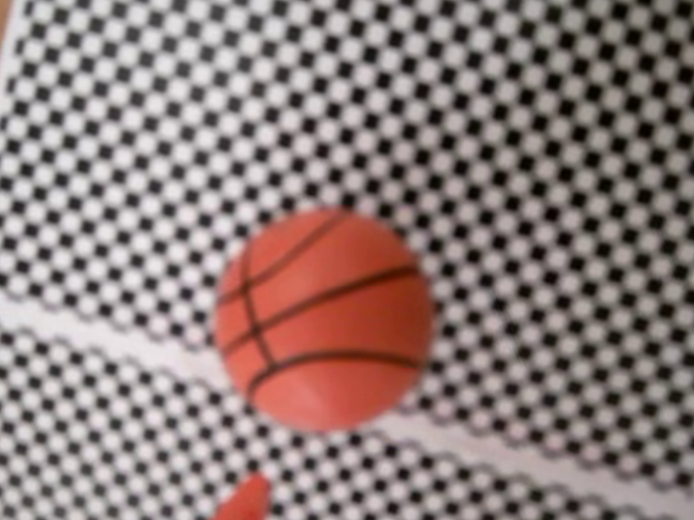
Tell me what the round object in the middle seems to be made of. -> Rubber or plastic
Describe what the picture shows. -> A slightly blurry view of an orange ball with black lines on a black-and-white checkered surface crossed by a plain white strip, with a reddish-orange tip poking in at the bottom edge.
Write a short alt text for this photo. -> An orange basketball with dark lines rests on a black-and-white checkered surface.
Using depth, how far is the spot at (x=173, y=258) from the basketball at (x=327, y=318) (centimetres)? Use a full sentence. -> The straight-line distance between the spot at (x=173, y=258) and the basketball at (x=327, y=318) is 8.0 centimetres.
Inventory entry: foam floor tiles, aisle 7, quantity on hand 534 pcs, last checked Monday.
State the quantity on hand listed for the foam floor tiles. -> 534 pcs
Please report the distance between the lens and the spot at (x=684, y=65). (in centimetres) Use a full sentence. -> Seen from the camera, the spot at (x=684, y=65) lies at a depth of 14.6 centimetres.
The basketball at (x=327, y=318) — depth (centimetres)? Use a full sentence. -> The distance between the lens and the basketball at (x=327, y=318) is 9.2 centimetres.
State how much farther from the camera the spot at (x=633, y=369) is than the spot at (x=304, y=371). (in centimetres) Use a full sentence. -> The distance from the camera to the spot at (x=633, y=369) exceeds that to the spot at (x=304, y=371) by 6.4 centimetres.
